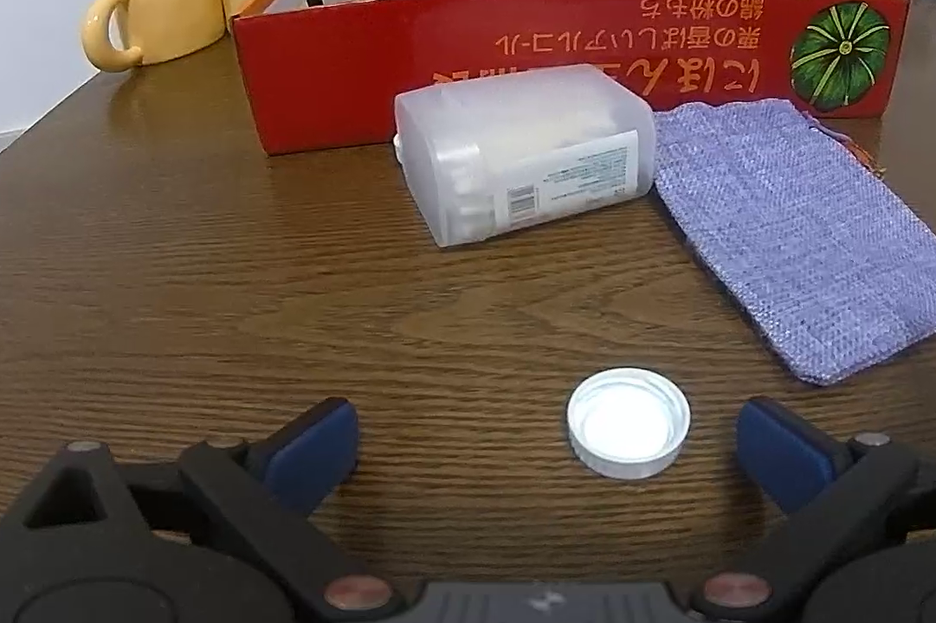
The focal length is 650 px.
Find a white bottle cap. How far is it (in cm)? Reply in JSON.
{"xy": [628, 418], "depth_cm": 15.6}
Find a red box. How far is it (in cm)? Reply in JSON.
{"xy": [325, 51], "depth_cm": 26.1}
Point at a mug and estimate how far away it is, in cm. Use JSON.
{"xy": [165, 0], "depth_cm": 41.8}
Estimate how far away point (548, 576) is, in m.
0.13
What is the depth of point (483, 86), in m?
0.24
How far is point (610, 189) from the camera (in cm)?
23.2
